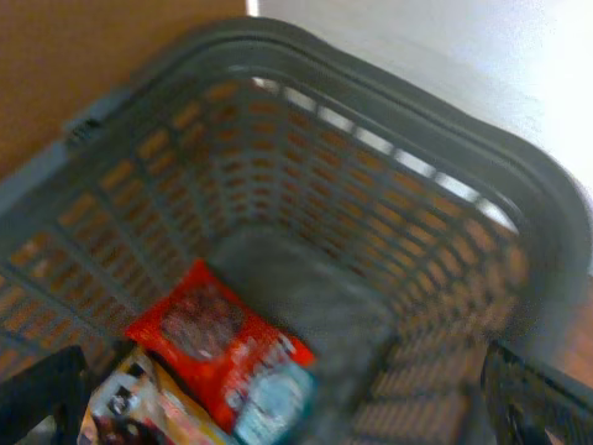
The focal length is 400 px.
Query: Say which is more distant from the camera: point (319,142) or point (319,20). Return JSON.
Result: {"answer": "point (319,20)"}
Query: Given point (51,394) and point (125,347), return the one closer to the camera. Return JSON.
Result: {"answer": "point (51,394)"}
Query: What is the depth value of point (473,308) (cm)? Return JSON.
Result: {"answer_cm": 30.4}
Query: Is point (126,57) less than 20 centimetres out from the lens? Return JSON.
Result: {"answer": false}
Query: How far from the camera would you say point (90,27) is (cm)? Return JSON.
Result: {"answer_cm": 39.0}
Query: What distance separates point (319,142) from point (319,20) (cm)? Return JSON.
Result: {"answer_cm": 25.4}
